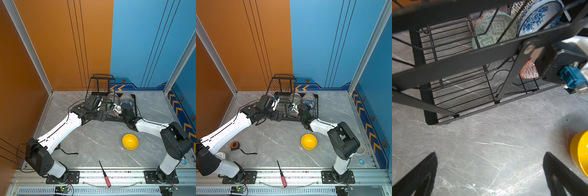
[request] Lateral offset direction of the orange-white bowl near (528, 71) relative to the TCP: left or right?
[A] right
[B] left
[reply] [A] right
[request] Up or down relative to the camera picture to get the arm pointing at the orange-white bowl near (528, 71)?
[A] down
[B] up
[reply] [B] up
